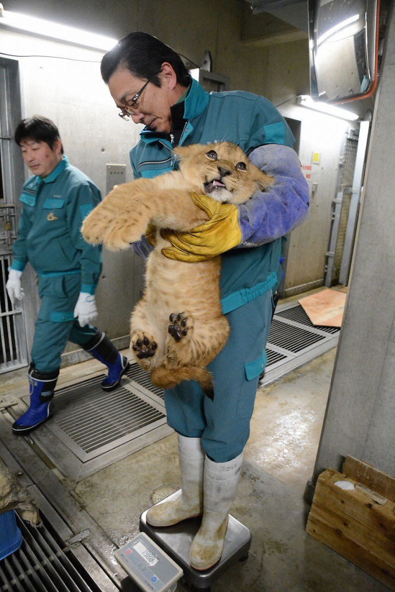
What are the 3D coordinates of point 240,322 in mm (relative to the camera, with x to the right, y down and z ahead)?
(174, 107, 1527)

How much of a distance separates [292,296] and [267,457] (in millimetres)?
3961

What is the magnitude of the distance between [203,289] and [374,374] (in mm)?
1122

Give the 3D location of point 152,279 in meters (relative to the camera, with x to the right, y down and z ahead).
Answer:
(-0.18, -0.07, 1.51)

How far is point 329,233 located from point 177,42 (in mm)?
4157

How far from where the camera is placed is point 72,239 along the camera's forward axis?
9.29 feet

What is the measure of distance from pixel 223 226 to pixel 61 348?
219cm

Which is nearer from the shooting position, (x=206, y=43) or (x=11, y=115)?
(x=11, y=115)

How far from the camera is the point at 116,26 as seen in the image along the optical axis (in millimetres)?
3361

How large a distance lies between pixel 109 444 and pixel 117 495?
0.48m

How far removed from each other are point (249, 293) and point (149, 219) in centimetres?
59

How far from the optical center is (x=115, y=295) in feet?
13.2

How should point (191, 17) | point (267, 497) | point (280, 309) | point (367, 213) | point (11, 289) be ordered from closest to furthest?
point (367, 213)
point (267, 497)
point (11, 289)
point (191, 17)
point (280, 309)

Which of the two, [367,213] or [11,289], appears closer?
[367,213]

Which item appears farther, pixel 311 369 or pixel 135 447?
pixel 311 369

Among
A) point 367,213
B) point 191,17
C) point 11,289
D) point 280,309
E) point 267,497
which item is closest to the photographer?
point 367,213

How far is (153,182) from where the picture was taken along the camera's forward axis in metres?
1.26

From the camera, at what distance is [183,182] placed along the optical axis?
4.34ft

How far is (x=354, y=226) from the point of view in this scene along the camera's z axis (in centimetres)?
670

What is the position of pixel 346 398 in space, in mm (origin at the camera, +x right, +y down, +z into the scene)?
(815, 561, 2070)

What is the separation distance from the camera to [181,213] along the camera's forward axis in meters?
1.17

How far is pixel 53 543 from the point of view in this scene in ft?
6.52

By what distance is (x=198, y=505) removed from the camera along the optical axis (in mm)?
1922
